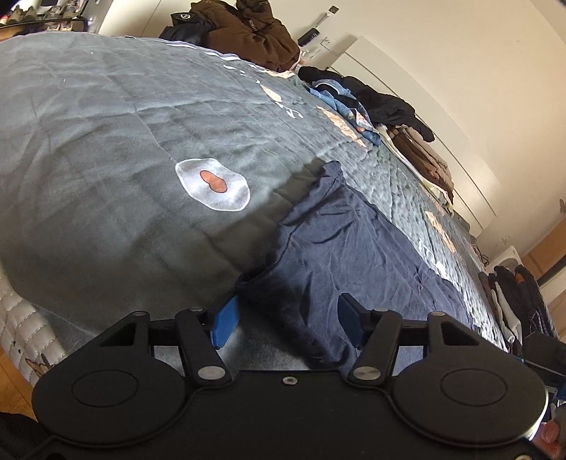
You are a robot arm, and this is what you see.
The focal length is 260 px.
Which is the far one, pixel (x=173, y=312) or pixel (x=146, y=371)?

Pixel (x=173, y=312)

Along the viewing direction, how far away is pixel (x=395, y=274)? Give it in centimeters.

Around 30.7 centimetres

closest to cam between pixel (x=351, y=14) and pixel (x=407, y=209)?

Pixel (x=407, y=209)

I'd like the distance from the camera to pixel (x=361, y=283). Give it in centimeters.

Around 24.1 centimetres

